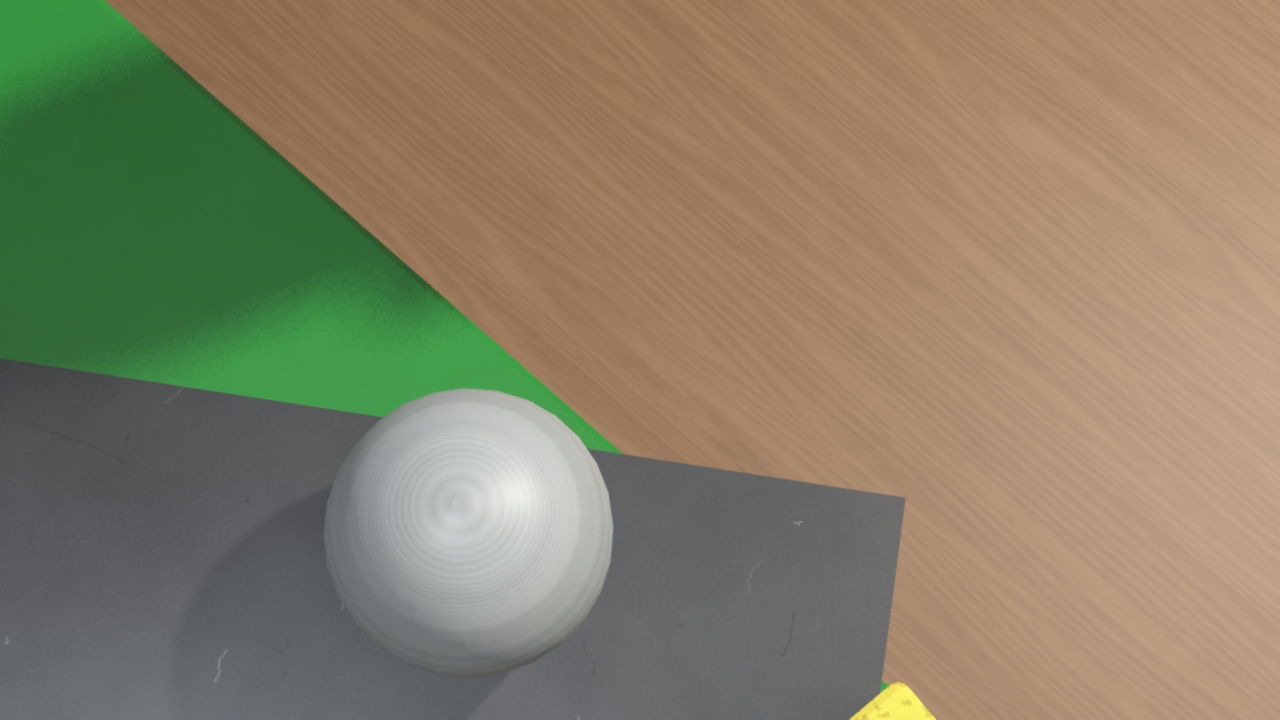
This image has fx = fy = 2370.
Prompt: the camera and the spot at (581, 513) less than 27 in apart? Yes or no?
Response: yes

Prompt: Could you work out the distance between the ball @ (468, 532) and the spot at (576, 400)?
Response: 29.4 in

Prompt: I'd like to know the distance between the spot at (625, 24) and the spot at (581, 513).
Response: 32.2 in

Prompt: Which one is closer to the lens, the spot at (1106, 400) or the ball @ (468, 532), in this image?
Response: the ball @ (468, 532)

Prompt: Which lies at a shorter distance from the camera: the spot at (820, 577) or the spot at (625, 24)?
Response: the spot at (820, 577)

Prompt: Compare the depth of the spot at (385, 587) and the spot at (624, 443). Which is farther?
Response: the spot at (624, 443)

